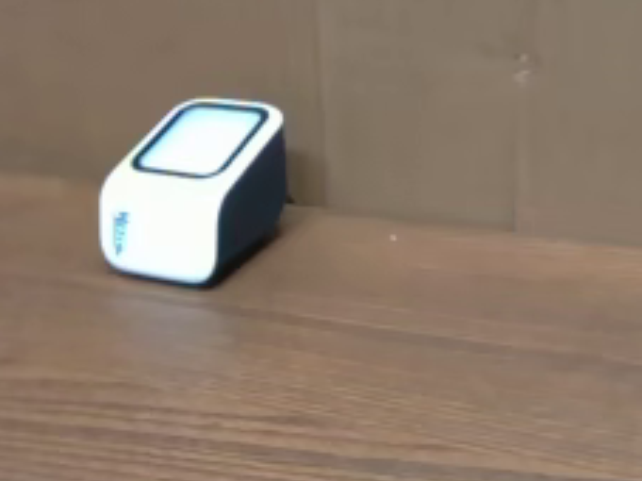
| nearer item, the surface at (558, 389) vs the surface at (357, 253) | The surface at (558, 389) |
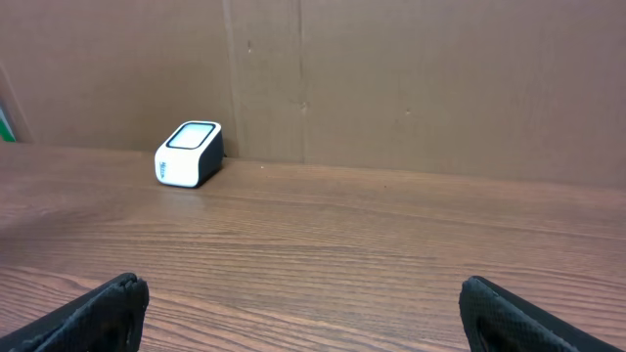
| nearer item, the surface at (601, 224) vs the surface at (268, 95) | The surface at (601, 224) |
